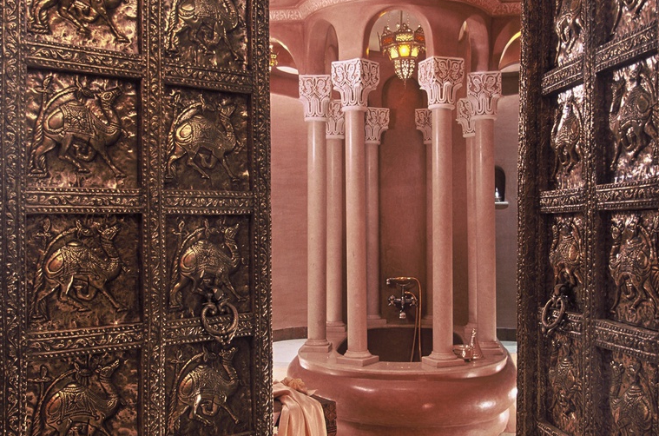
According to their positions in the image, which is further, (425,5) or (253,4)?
(425,5)

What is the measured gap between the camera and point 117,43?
177cm

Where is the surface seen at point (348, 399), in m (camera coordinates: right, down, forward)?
(0.15, 1.44, 5.29)

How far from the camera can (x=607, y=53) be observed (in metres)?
1.81

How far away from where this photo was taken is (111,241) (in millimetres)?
1752

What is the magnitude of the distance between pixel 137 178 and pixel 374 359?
418cm

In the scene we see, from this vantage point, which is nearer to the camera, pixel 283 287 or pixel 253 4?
pixel 253 4

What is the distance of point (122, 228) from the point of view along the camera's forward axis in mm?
1772

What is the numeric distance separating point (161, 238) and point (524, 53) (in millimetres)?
1257

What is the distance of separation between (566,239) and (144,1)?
53.8 inches

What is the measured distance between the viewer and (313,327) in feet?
20.5

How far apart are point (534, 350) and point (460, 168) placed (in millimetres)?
6756

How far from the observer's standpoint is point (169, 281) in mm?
1823

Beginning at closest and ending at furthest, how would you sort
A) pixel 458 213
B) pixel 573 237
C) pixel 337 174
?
pixel 573 237 < pixel 337 174 < pixel 458 213

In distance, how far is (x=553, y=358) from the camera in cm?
206

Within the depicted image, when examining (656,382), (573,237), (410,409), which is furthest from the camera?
(410,409)

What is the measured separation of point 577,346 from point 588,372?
0.32 ft

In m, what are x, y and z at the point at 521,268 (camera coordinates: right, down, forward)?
(0.61, 0.16, 2.12)

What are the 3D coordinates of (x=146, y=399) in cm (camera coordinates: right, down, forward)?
(-48, 48, 177)

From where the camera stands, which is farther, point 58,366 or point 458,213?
point 458,213

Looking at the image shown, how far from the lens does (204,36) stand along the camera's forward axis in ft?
6.18

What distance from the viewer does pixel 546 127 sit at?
211 cm

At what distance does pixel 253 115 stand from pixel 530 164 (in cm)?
88
